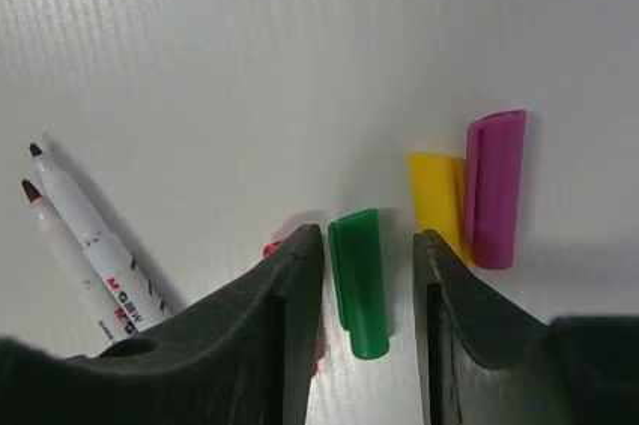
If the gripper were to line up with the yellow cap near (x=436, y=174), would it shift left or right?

Right

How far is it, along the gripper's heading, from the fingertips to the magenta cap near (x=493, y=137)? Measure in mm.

19 mm

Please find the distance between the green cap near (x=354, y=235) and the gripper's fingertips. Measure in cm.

1.1 cm

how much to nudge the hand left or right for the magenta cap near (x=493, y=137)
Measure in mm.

Right 29 mm

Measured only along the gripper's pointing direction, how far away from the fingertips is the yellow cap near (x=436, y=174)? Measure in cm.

1.3 cm

